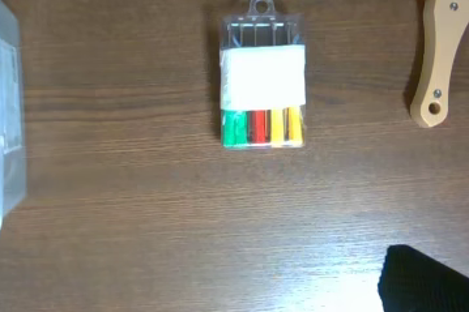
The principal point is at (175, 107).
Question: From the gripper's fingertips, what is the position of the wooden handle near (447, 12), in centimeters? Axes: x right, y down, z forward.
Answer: (23.5, -11.7, 26.7)

